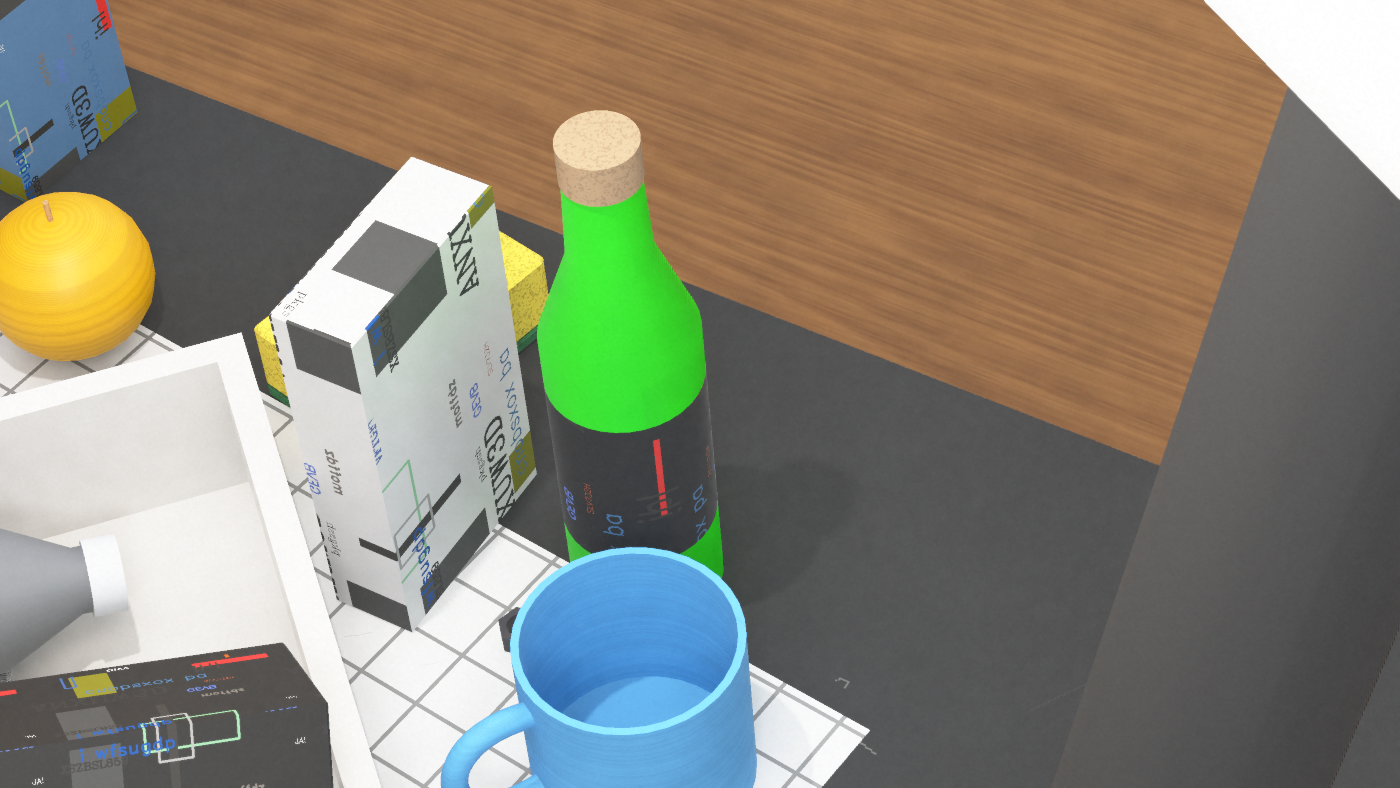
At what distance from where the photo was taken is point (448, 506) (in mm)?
1181

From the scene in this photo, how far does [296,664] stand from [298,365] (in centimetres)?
11.9

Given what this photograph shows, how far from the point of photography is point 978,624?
1.18 m

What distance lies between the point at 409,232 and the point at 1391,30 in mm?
581

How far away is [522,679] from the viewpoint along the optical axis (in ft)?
3.53

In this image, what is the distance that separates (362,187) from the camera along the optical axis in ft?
4.48

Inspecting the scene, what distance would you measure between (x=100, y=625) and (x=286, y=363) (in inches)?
6.56

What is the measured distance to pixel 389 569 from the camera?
1.17 meters

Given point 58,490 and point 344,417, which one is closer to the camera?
point 344,417

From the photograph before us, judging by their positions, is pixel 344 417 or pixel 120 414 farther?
pixel 120 414

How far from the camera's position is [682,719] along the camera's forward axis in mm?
1059

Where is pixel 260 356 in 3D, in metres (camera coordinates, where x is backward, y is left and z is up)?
(-1.299, 0.187, 0.016)

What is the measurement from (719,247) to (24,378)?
1030 mm

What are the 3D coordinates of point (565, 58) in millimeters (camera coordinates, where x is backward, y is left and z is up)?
(-2433, 107, 268)

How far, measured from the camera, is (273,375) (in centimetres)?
126.7

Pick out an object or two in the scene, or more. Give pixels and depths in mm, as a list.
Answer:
- bottle (624, 362): 1079 mm

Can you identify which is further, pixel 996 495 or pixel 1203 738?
pixel 996 495

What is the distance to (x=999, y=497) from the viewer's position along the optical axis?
48.03 inches
